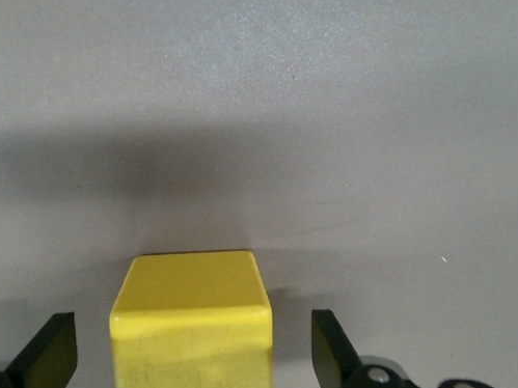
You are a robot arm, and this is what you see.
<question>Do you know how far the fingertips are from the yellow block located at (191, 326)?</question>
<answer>The fingertips are 46 mm from the yellow block located at (191, 326).</answer>
